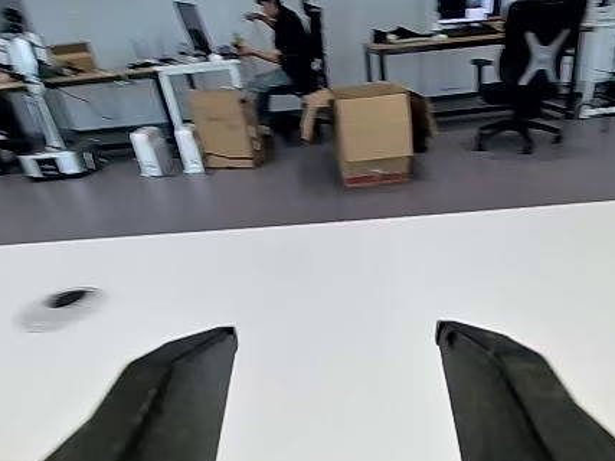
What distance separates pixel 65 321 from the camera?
38.5 cm

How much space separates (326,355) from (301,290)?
0.299 feet

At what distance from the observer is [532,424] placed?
58 mm

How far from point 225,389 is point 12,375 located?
1.021ft

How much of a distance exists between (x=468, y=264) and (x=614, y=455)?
33.2 cm

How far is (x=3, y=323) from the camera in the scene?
1.309 feet

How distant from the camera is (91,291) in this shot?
16.80 inches

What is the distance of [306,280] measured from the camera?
384mm

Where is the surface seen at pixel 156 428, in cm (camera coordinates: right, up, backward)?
(-2.3, -3.0, -6.5)

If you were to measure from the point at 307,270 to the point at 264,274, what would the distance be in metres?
0.04

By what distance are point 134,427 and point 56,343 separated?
1.135ft

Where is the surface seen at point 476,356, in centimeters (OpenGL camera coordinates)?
(3.2, -2.4, -7.8)

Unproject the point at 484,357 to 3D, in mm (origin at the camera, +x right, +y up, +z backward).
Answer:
(31, -23, -73)

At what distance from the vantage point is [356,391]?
253 millimetres

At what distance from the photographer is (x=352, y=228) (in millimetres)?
475

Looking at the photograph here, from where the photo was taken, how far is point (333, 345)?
0.30 meters

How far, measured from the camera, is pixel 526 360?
0.07 meters
